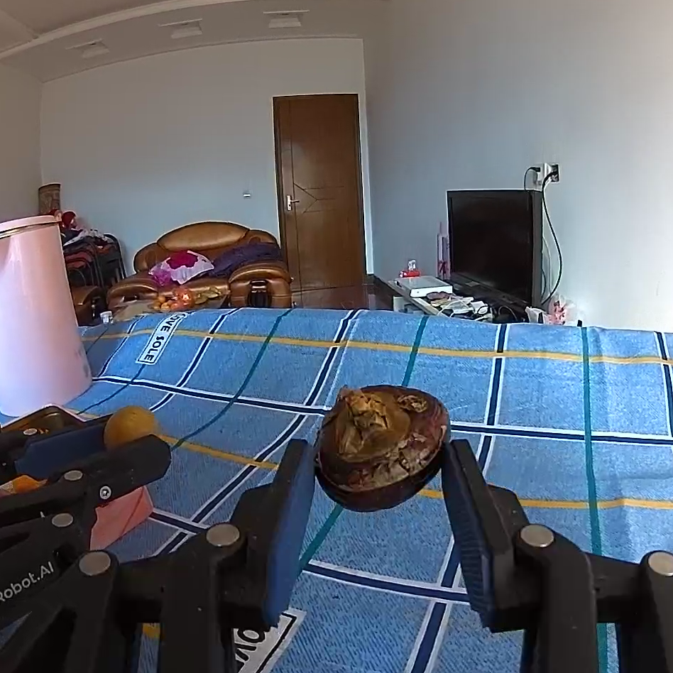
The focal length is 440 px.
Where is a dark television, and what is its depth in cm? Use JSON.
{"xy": [494, 226], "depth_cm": 173.4}
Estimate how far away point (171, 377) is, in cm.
43.9
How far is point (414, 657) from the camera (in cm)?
15.2
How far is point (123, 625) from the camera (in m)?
0.054
